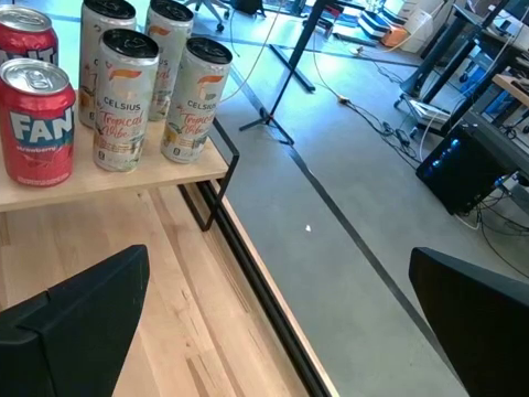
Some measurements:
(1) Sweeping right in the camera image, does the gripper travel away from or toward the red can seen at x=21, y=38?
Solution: away from
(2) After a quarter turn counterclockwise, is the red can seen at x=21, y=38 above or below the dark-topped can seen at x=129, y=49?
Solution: below
